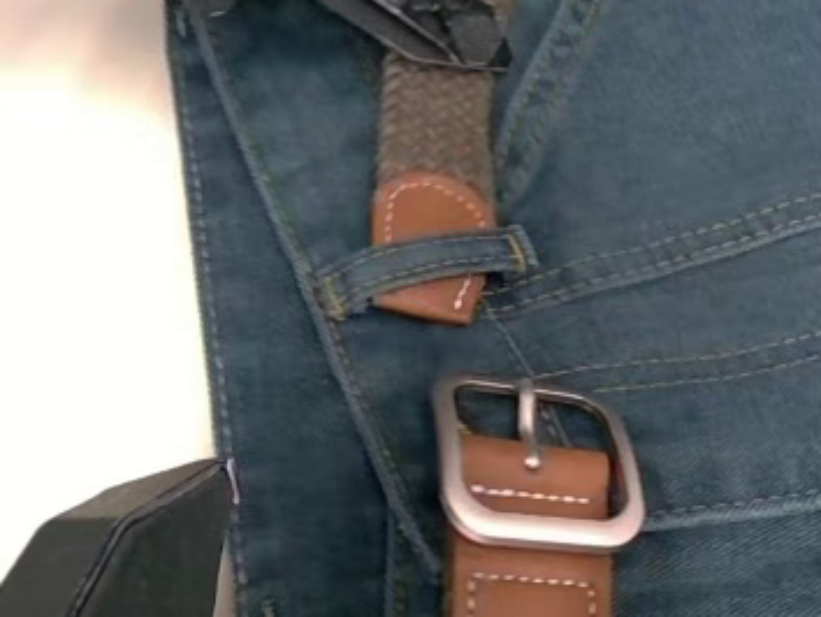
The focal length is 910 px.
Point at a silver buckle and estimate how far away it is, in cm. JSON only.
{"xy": [478, 523], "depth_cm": 16.7}
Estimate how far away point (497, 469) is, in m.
0.177
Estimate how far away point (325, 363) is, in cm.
20.8
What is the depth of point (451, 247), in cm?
20.3
